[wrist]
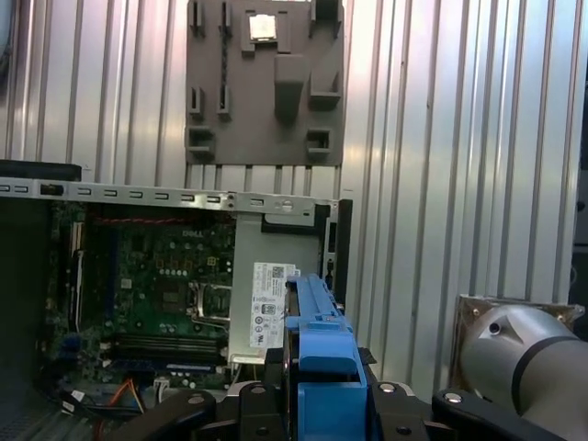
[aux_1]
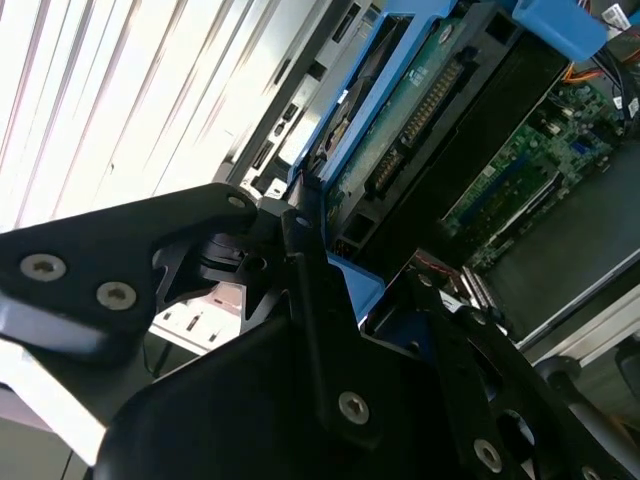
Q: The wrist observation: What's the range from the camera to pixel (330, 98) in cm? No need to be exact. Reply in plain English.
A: That's 45 cm.
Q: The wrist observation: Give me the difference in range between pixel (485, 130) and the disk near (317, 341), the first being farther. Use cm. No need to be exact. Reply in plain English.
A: Around 37 cm, I think.
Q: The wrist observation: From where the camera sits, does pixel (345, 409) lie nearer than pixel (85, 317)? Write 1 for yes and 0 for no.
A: 1
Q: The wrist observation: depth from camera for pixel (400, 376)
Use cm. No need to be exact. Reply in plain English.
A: About 50 cm.
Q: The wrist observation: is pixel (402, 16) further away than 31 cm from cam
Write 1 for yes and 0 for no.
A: 1
